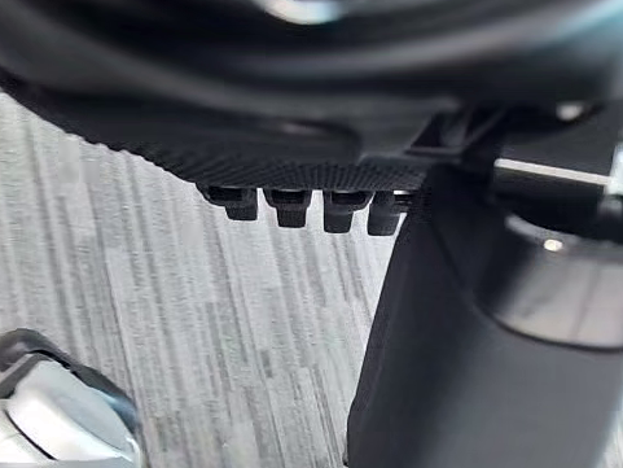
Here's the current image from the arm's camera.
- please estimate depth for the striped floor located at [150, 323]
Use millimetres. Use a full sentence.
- The distance from the camera to the striped floor located at [150, 323] is 560 mm.
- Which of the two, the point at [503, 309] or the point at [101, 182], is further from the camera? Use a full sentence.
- Depth comparison of the point at [503, 309] and the point at [101, 182]: the farther is the point at [101, 182].
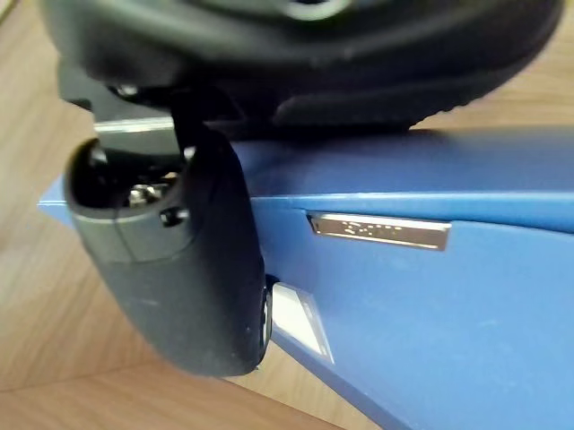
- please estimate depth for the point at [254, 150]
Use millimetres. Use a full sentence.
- The distance from the camera to the point at [254, 150] is 90 mm.
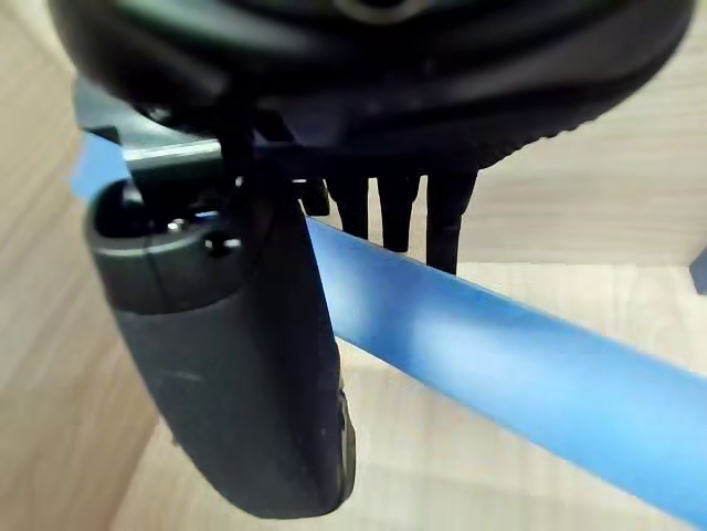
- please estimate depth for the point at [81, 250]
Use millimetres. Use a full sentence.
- The distance from the camera to the point at [81, 250] is 332 mm.
